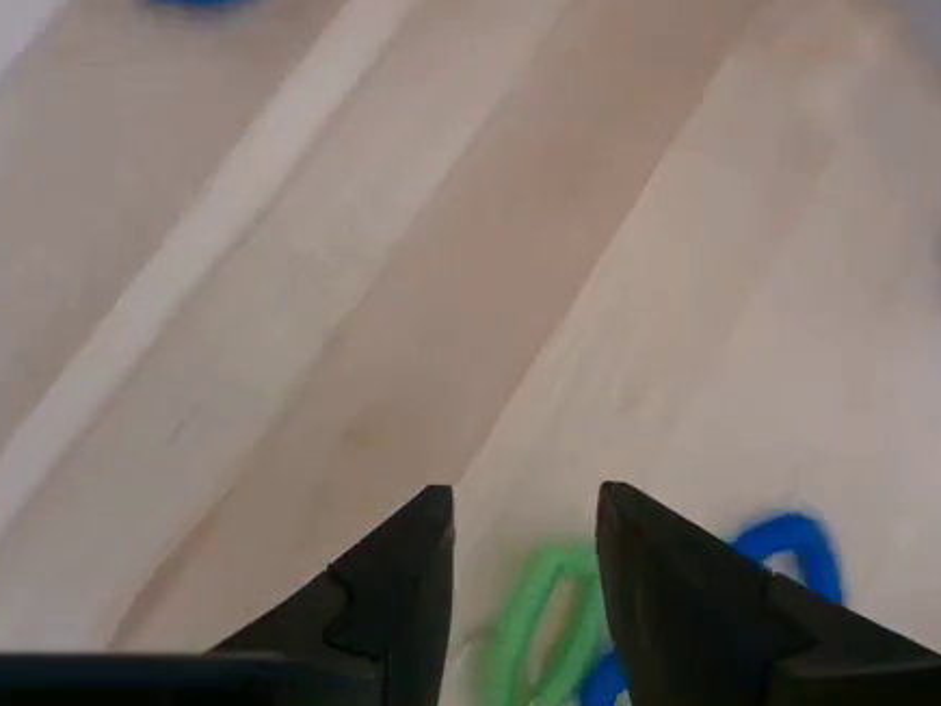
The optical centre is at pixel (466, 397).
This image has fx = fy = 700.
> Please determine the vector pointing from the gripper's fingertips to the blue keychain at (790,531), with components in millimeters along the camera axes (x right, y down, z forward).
(90, 22, 106)
